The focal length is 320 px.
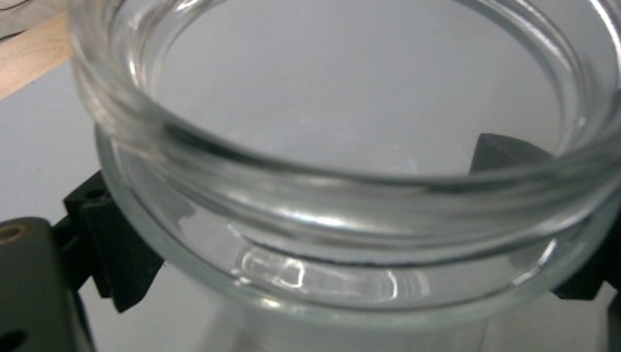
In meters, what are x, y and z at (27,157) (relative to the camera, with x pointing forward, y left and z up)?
(0.178, 0.160, 0.011)

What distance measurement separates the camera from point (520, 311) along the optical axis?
0.447 feet

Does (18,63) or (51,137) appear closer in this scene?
(51,137)

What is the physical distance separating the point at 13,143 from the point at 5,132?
0.46 inches

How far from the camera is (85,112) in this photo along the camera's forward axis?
0.197 metres

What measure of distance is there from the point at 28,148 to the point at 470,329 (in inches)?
9.54

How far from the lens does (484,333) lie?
0.127 m

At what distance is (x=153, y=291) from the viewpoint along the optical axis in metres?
0.140

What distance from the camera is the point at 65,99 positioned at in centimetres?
20.3

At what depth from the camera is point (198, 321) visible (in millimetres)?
133

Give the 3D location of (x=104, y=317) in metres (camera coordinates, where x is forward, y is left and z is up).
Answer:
(0.133, 0.087, -0.060)

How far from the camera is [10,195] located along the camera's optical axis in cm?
16.5

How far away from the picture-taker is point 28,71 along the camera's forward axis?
0.241 meters

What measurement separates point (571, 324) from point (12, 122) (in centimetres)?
31.2

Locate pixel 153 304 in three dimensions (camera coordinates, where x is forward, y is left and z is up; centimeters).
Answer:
(13.6, 6.8, -5.5)

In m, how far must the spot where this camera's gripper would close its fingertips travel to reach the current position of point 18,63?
0.283

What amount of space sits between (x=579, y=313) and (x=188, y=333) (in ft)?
0.546

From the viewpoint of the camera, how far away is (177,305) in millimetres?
136

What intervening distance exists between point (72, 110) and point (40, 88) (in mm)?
35

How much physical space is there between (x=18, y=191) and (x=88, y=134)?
45 millimetres

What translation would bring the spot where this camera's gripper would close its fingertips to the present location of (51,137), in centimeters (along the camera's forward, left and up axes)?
(7.9, 15.8, 1.8)
